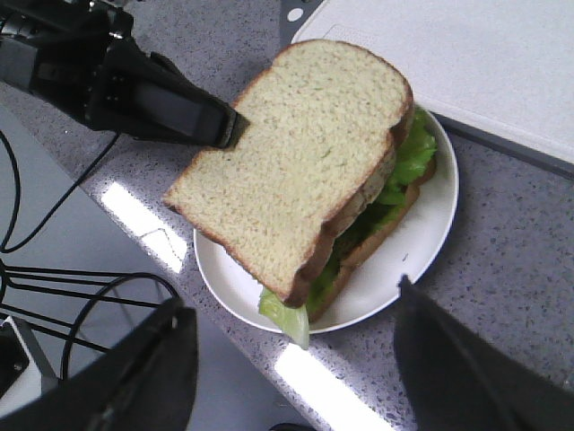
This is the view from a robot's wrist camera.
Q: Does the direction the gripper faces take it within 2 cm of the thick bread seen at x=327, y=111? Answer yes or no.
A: no
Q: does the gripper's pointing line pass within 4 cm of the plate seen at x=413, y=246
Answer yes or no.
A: no
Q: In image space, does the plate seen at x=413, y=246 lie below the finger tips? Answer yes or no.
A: no
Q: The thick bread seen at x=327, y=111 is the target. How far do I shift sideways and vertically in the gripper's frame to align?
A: right 2.0 cm; up 3.3 cm
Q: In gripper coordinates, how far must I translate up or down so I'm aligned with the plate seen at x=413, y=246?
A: down 4.4 cm
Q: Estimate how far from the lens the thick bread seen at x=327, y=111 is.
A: 24.4 cm
